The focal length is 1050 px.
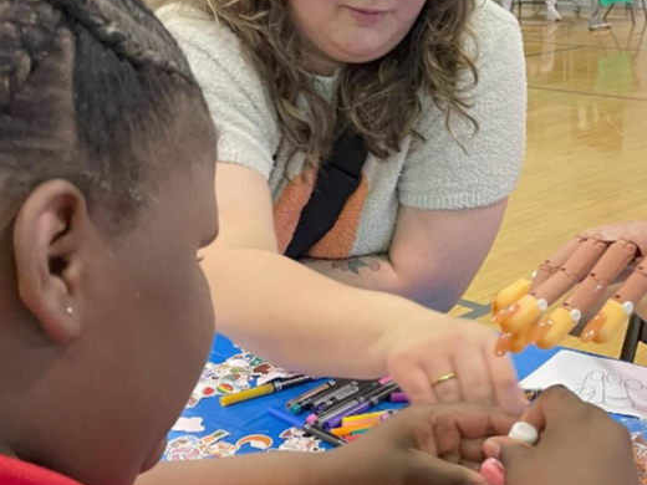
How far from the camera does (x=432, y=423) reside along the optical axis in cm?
94

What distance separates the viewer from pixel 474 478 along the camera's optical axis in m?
0.88

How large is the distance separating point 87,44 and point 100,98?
0.03m

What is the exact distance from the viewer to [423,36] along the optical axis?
55.8 inches

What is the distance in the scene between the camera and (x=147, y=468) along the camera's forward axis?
2.17ft

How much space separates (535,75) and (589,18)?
3511 millimetres

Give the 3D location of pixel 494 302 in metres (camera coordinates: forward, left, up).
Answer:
(0.84, -0.14, -0.05)

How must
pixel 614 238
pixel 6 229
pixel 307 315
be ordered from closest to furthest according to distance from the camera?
pixel 6 229, pixel 614 238, pixel 307 315

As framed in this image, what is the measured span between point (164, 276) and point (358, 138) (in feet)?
2.85

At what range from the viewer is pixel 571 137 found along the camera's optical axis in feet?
17.2

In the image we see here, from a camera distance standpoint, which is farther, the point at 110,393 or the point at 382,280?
the point at 382,280

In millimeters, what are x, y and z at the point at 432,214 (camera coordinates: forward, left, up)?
(1501, -157, 40)

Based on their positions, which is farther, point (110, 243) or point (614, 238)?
point (614, 238)

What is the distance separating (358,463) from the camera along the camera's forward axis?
3.15 ft

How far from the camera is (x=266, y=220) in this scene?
4.23ft

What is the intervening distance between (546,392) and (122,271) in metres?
0.42

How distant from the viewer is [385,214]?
1.51 metres

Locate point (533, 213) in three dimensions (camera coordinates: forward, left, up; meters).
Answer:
(3.97, -0.80, 0.11)

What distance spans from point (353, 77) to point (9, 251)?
0.97 meters

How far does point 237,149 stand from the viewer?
133 centimetres

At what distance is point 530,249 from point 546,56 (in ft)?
15.2

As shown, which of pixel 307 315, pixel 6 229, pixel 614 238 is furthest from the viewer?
pixel 307 315

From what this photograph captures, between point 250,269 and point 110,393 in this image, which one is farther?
point 250,269
